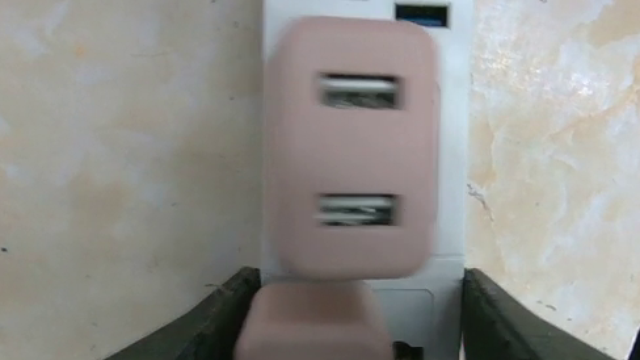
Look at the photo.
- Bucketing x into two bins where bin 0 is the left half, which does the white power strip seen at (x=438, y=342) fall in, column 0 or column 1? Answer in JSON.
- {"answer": "column 1"}
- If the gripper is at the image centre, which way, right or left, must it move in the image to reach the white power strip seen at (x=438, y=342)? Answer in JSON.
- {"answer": "right"}
